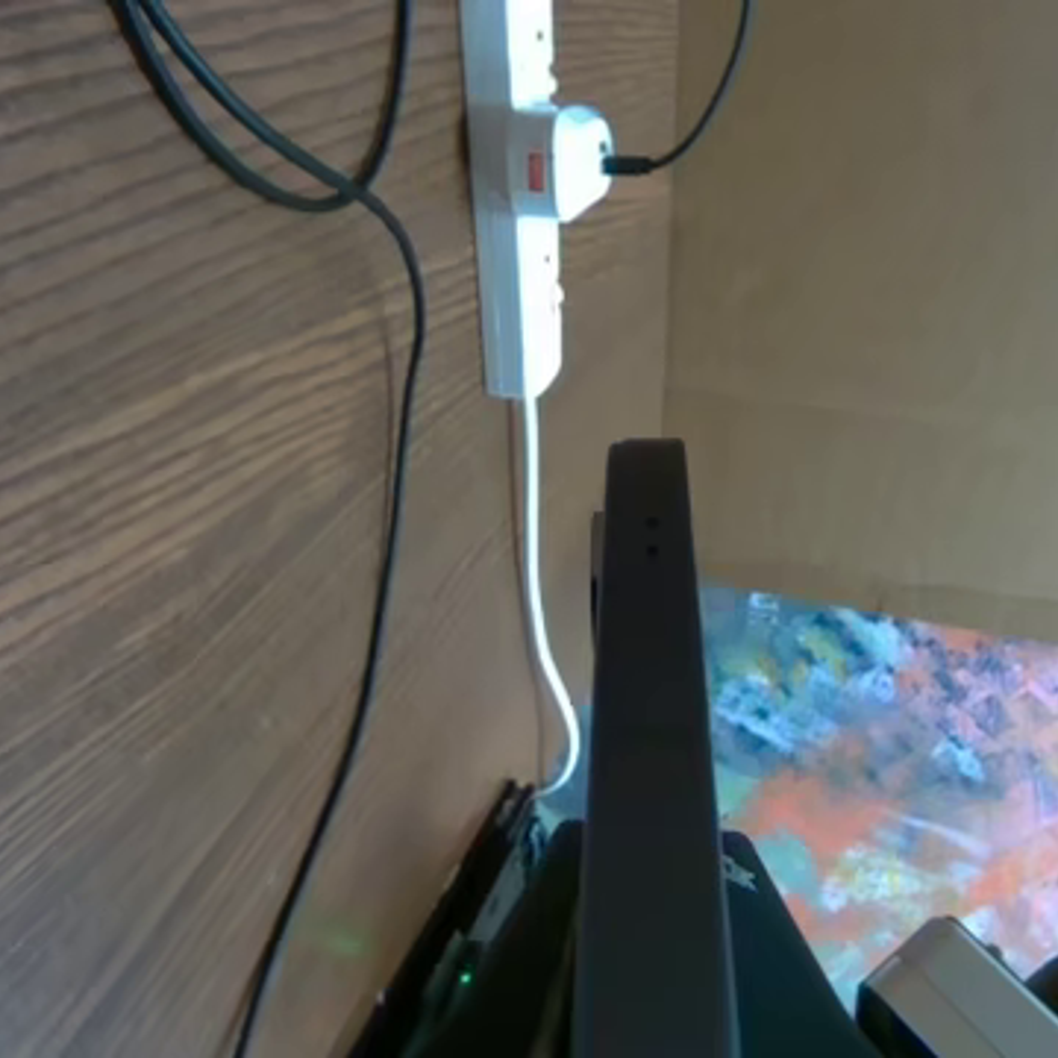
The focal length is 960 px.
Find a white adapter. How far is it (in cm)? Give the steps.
Position in the image: (536, 142)
Edge pixels: (474, 201), (604, 193)
Apparent size = √((604 - 474)² + (201 - 193)²) = 130 px
True size ≈ 6.4 cm
Depth = focal length · true size / apparent size = 960 · 6.4 / 130 = 47.3 cm
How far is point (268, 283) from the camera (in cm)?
33.3
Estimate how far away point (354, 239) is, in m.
0.379
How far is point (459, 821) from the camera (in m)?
0.581
